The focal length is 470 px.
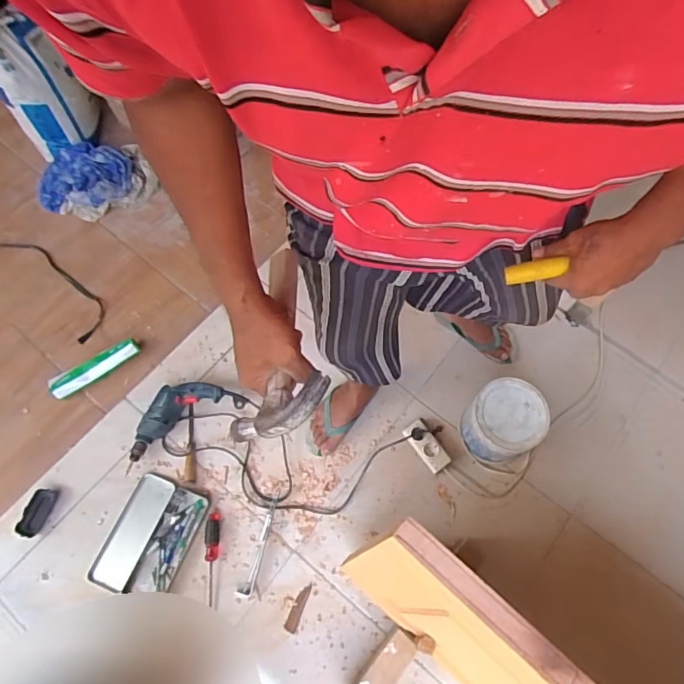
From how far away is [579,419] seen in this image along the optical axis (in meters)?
1.281

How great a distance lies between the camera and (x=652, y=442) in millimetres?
1254

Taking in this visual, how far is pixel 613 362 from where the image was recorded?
1.320 m

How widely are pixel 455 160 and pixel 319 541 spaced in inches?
42.48

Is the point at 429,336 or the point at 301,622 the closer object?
the point at 301,622

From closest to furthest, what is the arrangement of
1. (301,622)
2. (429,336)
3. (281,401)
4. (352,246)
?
(281,401) → (352,246) → (301,622) → (429,336)

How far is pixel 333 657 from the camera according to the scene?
108.8cm

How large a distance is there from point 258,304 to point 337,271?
19.7 centimetres

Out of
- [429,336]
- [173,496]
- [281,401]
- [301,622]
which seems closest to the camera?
[281,401]

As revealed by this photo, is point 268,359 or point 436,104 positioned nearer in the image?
point 436,104

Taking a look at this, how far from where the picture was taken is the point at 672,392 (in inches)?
50.60

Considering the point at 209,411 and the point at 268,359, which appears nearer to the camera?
the point at 268,359

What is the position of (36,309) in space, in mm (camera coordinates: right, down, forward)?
(-905, -99, 1484)

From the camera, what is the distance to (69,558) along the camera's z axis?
47.37 inches

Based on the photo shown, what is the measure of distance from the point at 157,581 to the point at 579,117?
1285mm

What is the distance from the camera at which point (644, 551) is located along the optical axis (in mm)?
1156

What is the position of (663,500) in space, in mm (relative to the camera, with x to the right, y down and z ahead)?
(852, 418, 1201)

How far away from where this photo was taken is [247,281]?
1.687 ft

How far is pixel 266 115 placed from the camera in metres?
0.310

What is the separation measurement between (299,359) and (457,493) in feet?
2.766

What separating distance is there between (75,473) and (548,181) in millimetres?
1335

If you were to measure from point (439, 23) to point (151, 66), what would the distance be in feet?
0.677

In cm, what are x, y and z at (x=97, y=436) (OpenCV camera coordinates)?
(-65.3, 25.3, 132.5)
